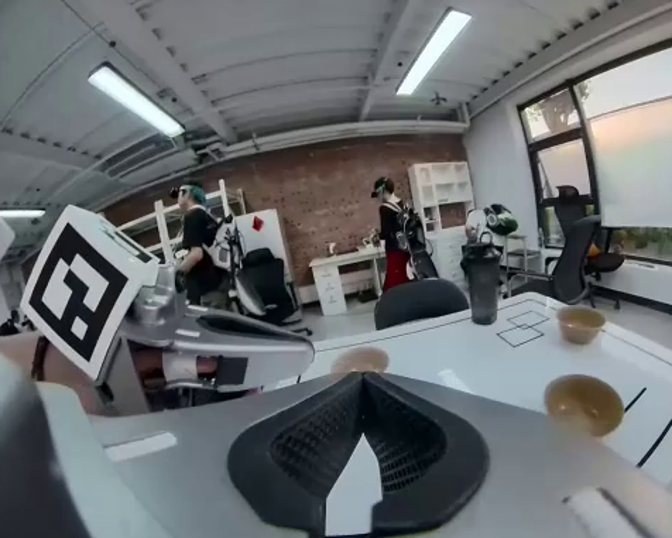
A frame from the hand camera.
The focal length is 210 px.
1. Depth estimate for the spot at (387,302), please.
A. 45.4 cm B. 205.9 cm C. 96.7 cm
C. 96.7 cm
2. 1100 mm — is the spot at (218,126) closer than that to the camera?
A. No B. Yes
A. No
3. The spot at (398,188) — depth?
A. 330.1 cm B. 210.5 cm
A. 330.1 cm
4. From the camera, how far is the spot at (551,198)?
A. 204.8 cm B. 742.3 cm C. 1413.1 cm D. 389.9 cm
A. 204.8 cm
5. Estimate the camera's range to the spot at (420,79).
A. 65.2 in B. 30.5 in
A. 65.2 in
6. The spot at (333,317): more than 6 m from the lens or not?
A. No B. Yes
A. No
